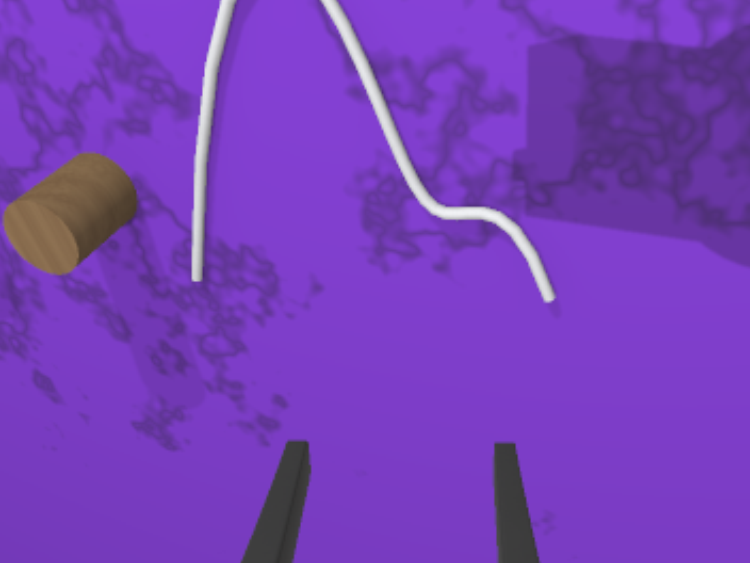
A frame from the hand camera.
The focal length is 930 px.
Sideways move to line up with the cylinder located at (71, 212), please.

128 millimeters left

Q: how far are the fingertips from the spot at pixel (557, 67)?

roughly 149 millimeters

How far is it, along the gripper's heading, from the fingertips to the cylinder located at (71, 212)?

roughly 160 millimeters

